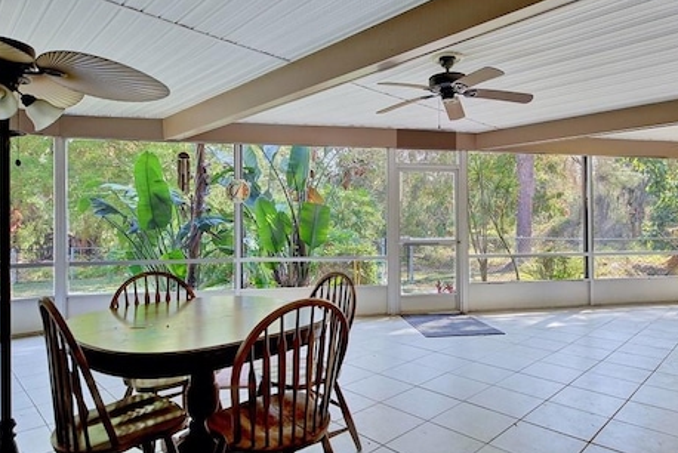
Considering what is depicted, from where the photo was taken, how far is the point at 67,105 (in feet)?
8.22

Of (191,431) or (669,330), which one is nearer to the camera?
(191,431)

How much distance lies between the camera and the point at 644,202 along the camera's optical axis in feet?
22.9

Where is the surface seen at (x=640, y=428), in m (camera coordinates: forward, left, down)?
(2.77, -1.91, 1.28)

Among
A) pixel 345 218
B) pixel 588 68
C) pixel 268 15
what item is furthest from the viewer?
pixel 345 218

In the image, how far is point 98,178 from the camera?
608cm

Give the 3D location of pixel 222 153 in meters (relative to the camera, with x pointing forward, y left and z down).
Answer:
(6.52, 1.58, -1.02)

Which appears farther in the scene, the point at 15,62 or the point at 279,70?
the point at 279,70

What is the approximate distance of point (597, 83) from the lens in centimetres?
375

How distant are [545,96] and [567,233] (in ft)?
10.8

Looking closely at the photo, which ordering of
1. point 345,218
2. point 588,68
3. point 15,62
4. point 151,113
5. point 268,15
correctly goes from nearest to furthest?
point 15,62
point 268,15
point 588,68
point 151,113
point 345,218

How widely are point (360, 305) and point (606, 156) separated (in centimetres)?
425

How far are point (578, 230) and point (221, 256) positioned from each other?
525 cm

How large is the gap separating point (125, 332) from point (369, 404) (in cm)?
179

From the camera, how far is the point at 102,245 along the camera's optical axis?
584 cm

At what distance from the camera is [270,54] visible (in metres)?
3.15

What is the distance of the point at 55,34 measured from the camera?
2.93m

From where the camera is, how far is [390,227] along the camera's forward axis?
6251mm

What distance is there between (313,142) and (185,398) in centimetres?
382

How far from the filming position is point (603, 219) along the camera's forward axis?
271 inches

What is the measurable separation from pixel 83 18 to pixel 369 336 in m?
3.83

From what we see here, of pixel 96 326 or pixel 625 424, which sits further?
pixel 625 424

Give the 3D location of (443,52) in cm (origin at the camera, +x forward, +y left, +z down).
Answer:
(301, -70, -116)
